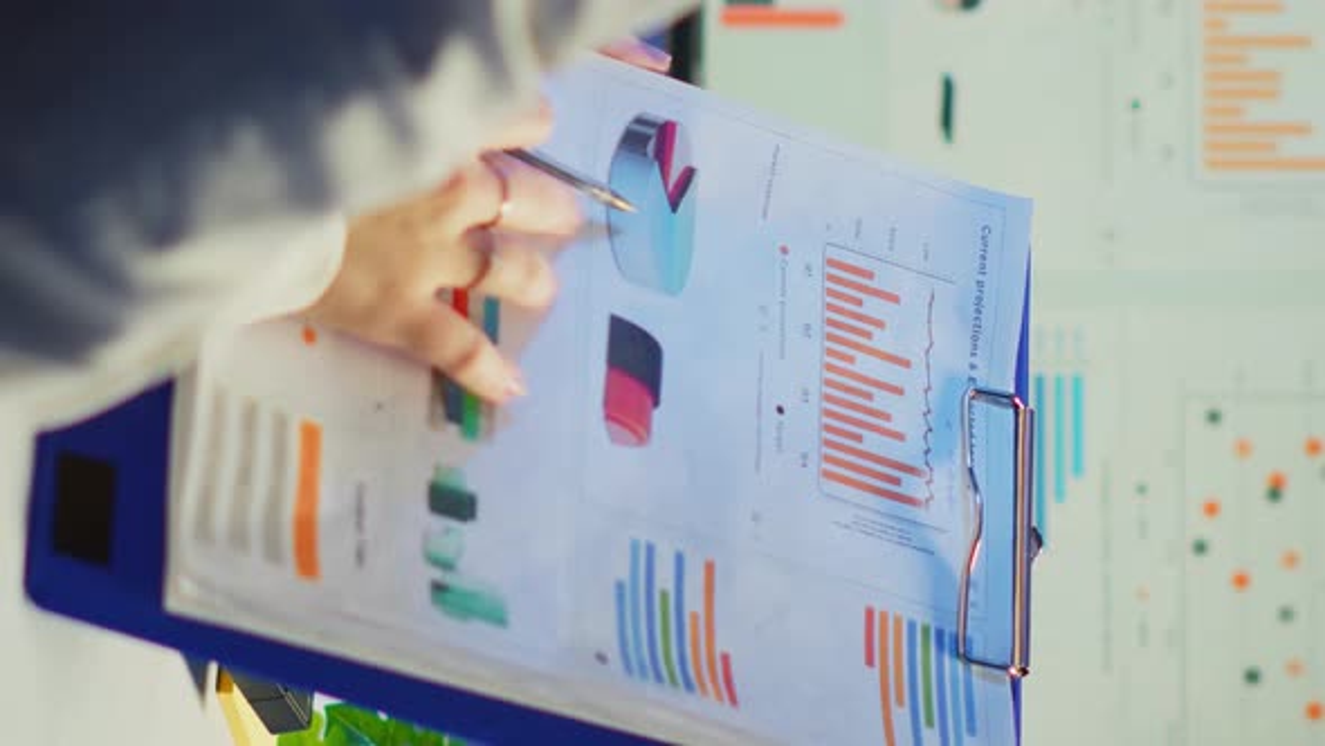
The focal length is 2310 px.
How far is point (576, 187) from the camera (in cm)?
77.1
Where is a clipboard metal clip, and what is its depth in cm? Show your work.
Location: (998, 533)
Edge pixels: (998, 668), (1000, 392)
Apparent size = √((1000 − 998)² + (668 − 392)²) = 276 px
Physical size ≈ 10.0 cm
Distance from the camera = focal length × physical size ÷ apparent size = 2310 × 10.0 ÷ 276 = 83.7 cm
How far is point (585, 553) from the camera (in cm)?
73.5
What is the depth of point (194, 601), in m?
0.679
